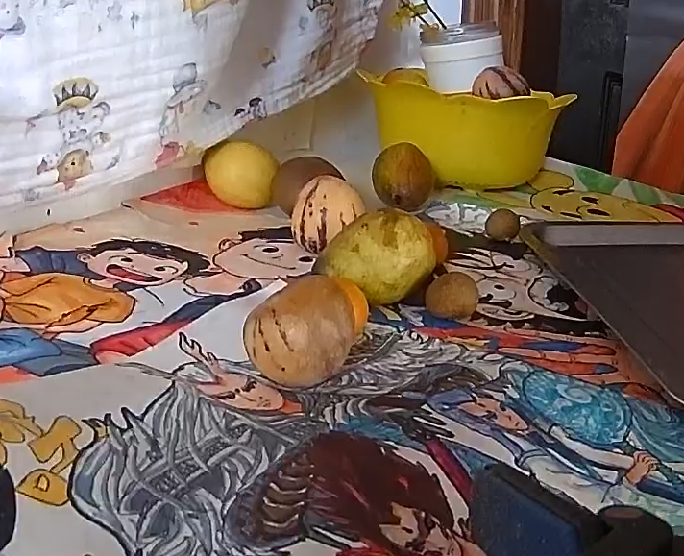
I'm trying to figure out if the tan striped fruit at pixel 300,330 or the lemon at pixel 239,174 is closer to the camera. Which?
tan striped fruit
For this image, determine the depth of the spot at pixel 644,27. (in cm)
89.1
what's the real distance the yellow bowl at pixel 462,134 to the spot at pixel 644,27
(in cm)
47.0
How much distance separates the camera from the yellow bowl at pixel 462,134, in cm?
62.5
How much farther off is the spot at pixel 434,172 than the green pear at pixel 378,255, in cm?
28.3
i need the depth for the spot at pixel 668,166
(in cm)
93.4
